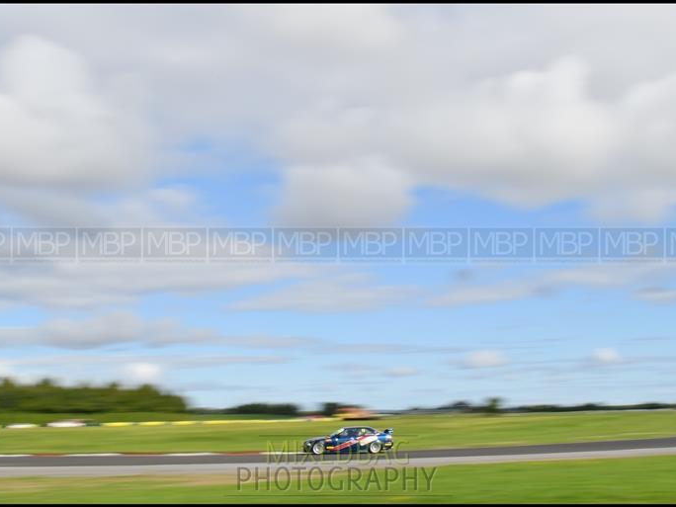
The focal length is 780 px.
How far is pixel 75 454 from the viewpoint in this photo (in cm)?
3487

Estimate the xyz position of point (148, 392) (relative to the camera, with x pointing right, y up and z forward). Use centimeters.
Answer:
(-1546, -1139, 6353)

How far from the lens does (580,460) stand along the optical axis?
2773cm

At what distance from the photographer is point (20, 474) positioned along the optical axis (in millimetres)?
26093

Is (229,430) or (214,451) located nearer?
(214,451)

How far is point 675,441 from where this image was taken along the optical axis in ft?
119

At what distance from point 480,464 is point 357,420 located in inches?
601

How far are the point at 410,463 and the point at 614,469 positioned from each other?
7012 mm

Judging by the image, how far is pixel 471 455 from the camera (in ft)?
101

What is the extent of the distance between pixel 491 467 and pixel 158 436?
24480 mm

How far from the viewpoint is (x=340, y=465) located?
26218 millimetres

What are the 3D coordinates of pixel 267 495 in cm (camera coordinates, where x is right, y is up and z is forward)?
(-179, -612, 1966)

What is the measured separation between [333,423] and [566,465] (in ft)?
63.3

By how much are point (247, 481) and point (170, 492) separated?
269 centimetres

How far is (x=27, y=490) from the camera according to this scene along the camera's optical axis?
21.6 meters

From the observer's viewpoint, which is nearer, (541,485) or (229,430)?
(541,485)

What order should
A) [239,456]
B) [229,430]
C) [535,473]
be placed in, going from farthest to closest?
[229,430], [239,456], [535,473]

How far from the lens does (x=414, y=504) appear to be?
18.0 meters

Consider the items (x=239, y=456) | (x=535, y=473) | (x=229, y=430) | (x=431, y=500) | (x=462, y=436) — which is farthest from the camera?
(x=229, y=430)

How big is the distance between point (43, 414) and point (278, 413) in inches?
983

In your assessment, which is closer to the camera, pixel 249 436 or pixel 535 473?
pixel 535 473

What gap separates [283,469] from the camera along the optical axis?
82.0 ft

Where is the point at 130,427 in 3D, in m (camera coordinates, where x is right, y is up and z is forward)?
(-14.23, -11.96, 53.47)
